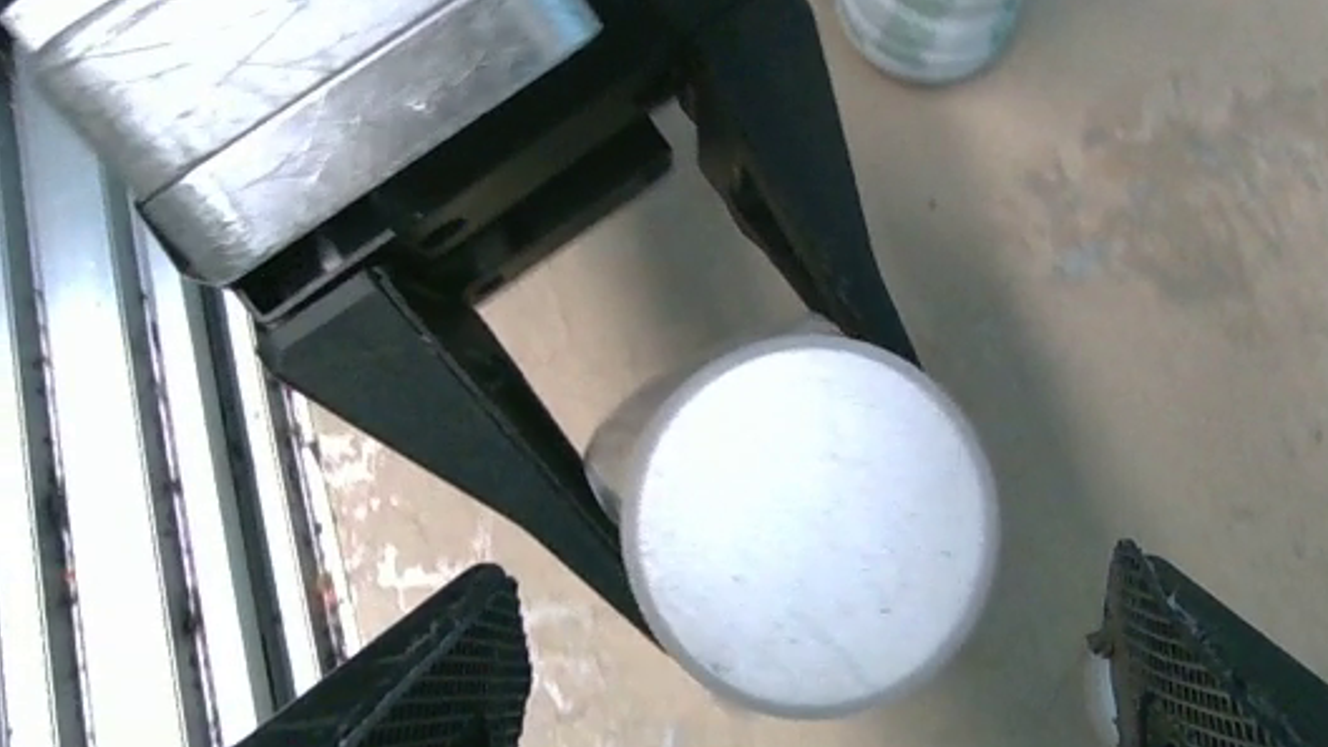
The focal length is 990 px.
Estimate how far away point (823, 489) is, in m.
0.100
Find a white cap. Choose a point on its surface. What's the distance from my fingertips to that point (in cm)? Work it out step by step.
Where the fingertips would meet: at (815, 611), depth ≈ 9.6 cm
White cap: at (806, 524), depth ≈ 9.9 cm
Ahead = object depth − fingertip depth = 9.9 − 9.6 = 0.3 cm
Right of the fingertips ≈ -0.1 cm
Down from the fingertips ≈ -0.8 cm
Total distance = √(ahead² + right² + down²) = √(0.3² + (-0.1)² + (-0.8)²) = 0.9 cm
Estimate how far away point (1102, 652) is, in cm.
29.7
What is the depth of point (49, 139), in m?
0.318
